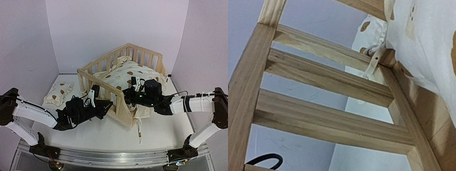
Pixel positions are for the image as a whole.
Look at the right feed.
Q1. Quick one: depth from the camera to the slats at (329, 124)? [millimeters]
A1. Approximately 170 mm

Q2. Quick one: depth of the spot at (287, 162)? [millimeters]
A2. Approximately 656 mm

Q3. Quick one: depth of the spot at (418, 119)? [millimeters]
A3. Approximately 239 mm

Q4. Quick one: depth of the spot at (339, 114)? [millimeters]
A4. Approximately 184 mm

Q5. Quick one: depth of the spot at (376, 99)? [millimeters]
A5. Approximately 251 mm

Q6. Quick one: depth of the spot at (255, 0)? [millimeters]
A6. Approximately 617 mm

